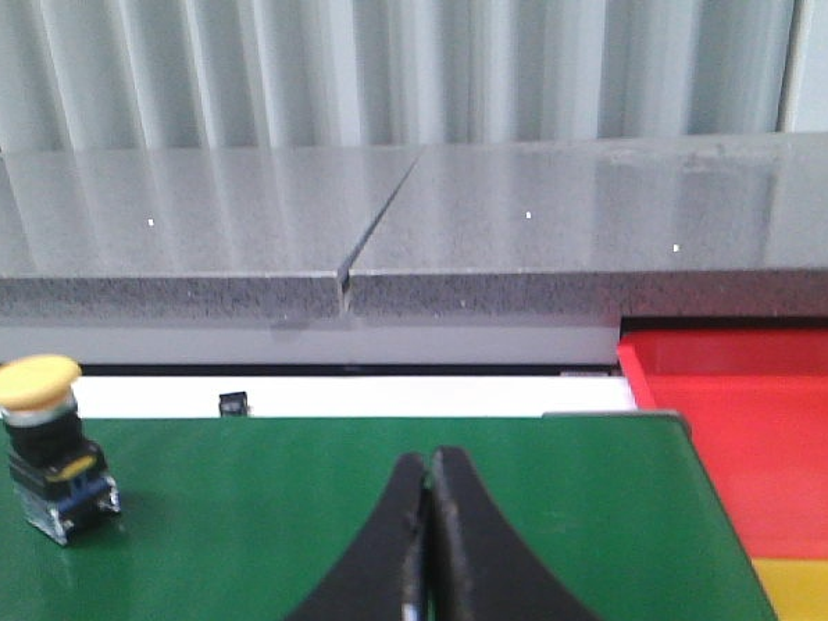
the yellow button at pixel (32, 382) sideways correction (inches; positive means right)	-6
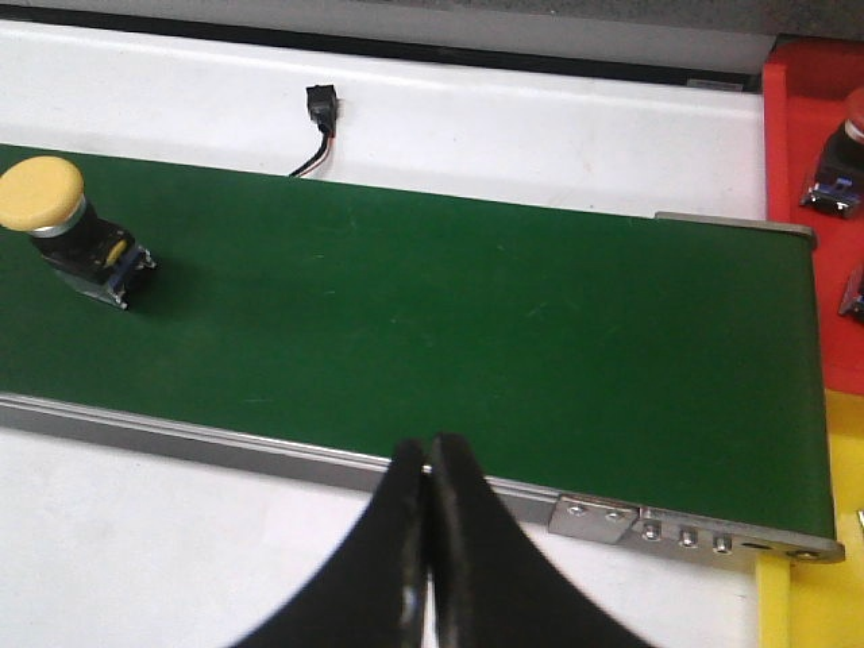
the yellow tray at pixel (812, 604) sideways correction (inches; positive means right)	7
